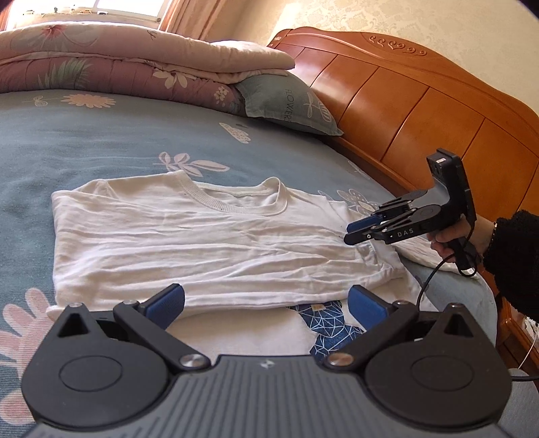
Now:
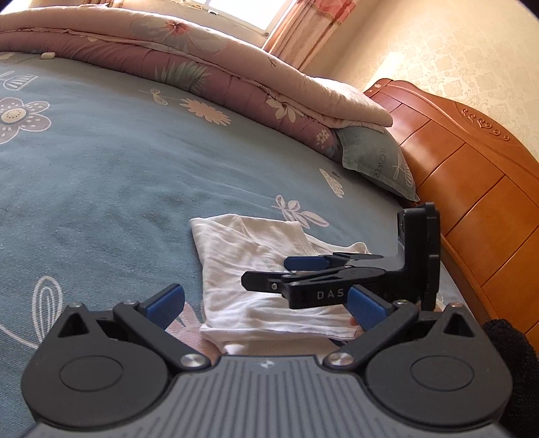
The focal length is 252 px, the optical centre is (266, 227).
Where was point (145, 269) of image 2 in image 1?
[0, 263]
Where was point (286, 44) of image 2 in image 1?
[179, 24]
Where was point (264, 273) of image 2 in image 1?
moved
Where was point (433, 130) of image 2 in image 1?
[342, 63]
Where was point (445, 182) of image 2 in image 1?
[366, 109]
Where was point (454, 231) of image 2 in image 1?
[389, 154]
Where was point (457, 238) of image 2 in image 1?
[394, 160]
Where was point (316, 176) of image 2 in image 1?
[215, 130]
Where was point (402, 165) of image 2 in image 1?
[314, 103]
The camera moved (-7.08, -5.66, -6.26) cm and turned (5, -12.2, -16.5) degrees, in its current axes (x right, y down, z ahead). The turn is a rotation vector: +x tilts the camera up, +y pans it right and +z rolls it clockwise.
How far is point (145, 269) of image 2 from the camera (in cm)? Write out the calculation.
Match in image 1: (0, 263)
Lens distortion: too large to triangulate
Depth by eye ~ 21.2 cm
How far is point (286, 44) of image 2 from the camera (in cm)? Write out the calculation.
Match in image 1: (179, 24)
Lens distortion: too large to triangulate
Depth by eye ~ 182.2 cm
